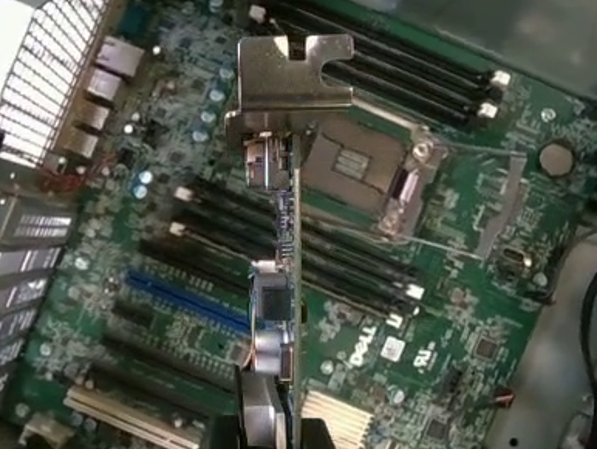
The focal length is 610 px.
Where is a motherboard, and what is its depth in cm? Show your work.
Location: (447, 191)
Opposite edges: (73, 173), (524, 349)
Span in pixels = √((524 - 73)² + (349 - 173)²) = 484 px
Real span ≈ 29.3 cm
Distance = focal length × real span / span in pixels = 610 × 29.3 / 484 = 36.9 cm
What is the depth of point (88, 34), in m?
0.32
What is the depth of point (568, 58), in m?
0.33
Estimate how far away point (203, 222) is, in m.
0.37
